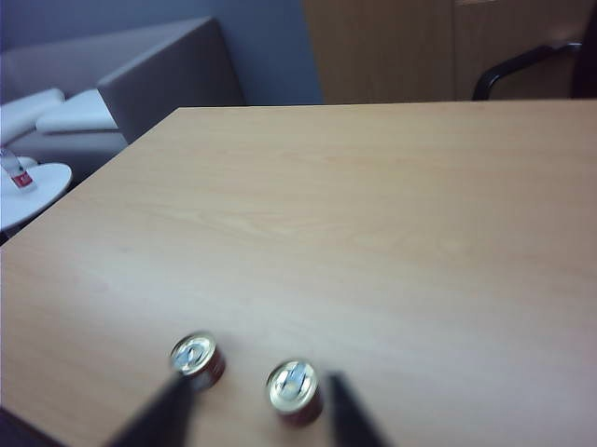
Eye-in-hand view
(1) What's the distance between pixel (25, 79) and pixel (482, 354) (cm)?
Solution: 389.6
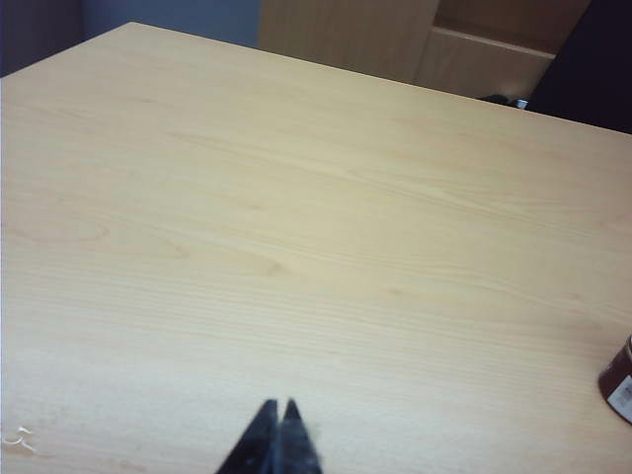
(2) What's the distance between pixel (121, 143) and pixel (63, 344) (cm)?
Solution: 26.6
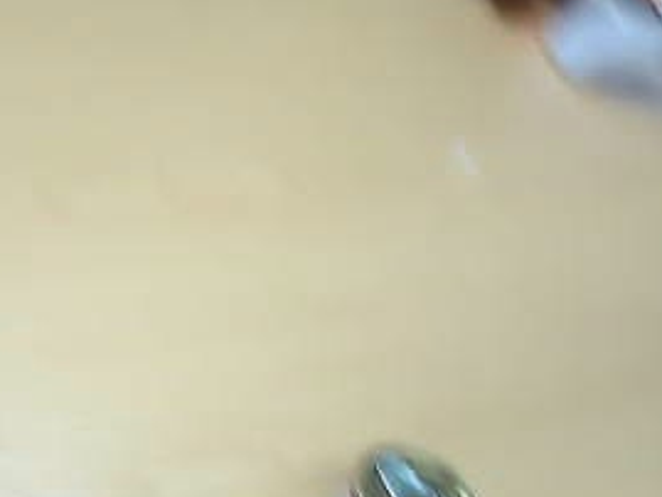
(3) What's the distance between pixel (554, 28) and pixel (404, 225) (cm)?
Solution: 44.8
